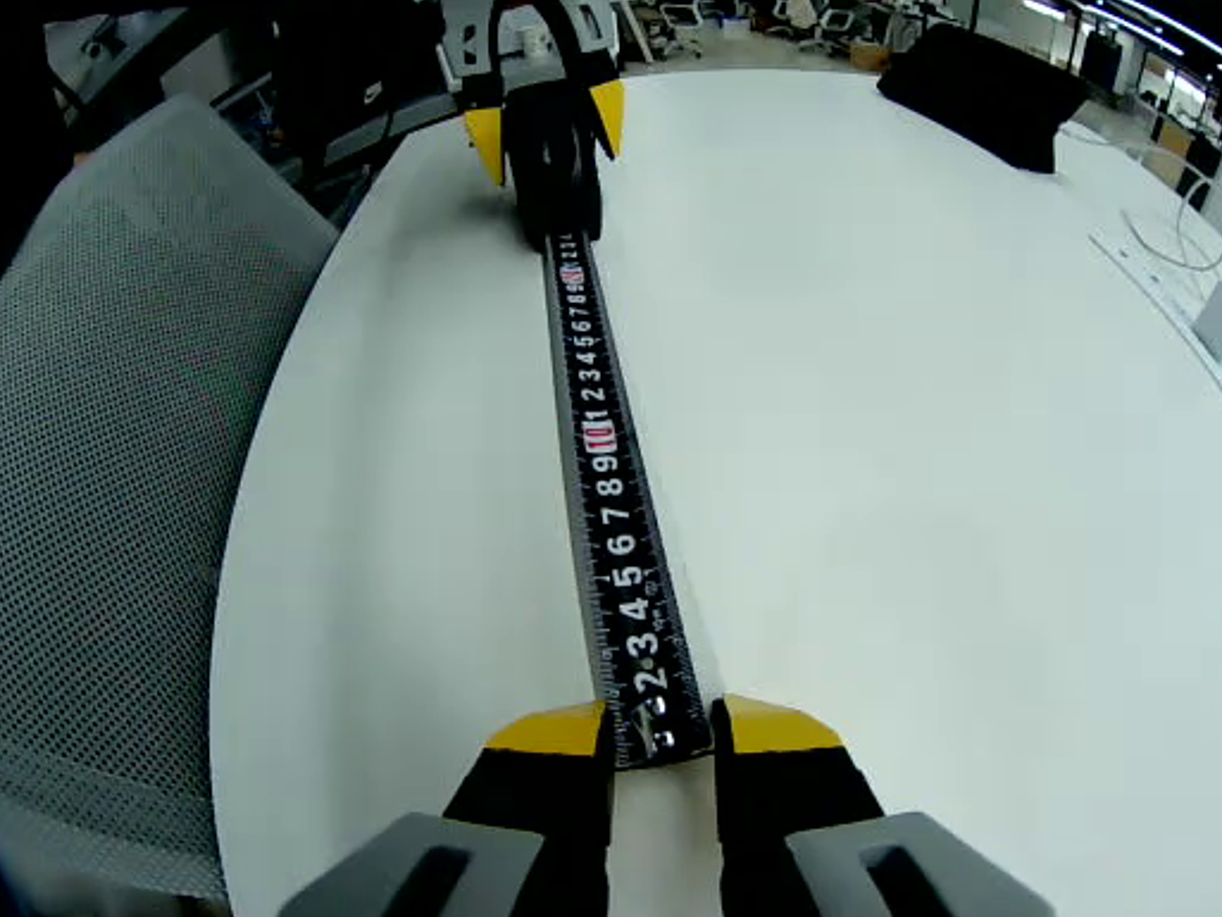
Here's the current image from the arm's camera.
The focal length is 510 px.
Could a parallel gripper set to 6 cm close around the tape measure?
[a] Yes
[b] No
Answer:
[a] Yes
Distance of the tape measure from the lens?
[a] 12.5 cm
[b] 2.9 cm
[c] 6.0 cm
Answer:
[a] 12.5 cm
